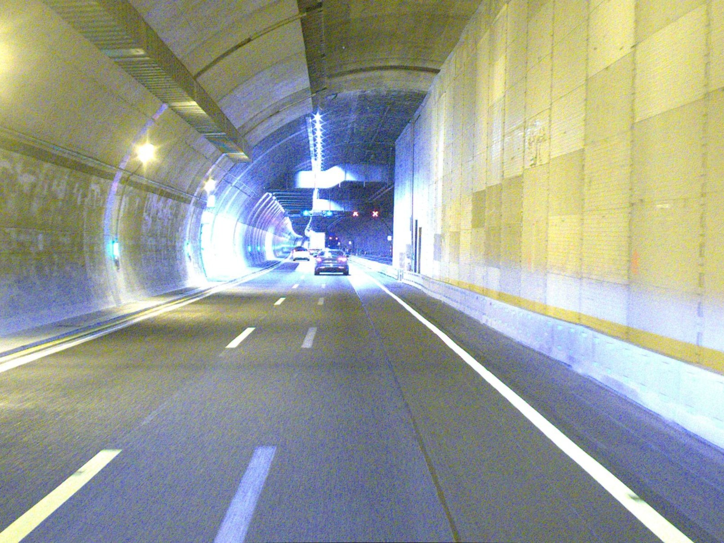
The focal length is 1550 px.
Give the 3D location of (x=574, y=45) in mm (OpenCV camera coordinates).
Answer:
(3703, -3911, 26929)

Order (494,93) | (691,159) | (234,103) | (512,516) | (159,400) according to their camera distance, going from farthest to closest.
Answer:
(234,103) → (494,93) → (691,159) → (159,400) → (512,516)

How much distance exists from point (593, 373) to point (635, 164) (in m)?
3.46

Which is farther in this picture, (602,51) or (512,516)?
(602,51)

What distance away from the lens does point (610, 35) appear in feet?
75.6

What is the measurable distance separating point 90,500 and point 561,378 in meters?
9.93

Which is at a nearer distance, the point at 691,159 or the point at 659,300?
the point at 691,159

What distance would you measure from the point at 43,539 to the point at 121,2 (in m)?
16.3

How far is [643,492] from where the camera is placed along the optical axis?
988 centimetres

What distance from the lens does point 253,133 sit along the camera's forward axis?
183 feet

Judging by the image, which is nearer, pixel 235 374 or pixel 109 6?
pixel 235 374

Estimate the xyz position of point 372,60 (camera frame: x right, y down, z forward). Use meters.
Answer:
(0.36, -7.29, 53.92)

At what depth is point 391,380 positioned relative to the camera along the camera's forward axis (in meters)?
18.0

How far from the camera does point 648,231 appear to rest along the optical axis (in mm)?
19618

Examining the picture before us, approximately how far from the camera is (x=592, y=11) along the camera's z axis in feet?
81.7

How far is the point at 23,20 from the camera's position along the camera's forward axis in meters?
21.2

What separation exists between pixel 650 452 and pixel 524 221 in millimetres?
22327

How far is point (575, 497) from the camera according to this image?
377 inches

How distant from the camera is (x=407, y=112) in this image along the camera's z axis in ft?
250

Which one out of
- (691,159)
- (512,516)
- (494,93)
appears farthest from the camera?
(494,93)

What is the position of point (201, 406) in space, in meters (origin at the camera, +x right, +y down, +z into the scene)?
(-1.55, 1.29, 14.98)

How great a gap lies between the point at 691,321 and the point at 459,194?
38.0 meters

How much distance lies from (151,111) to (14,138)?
33.8 feet
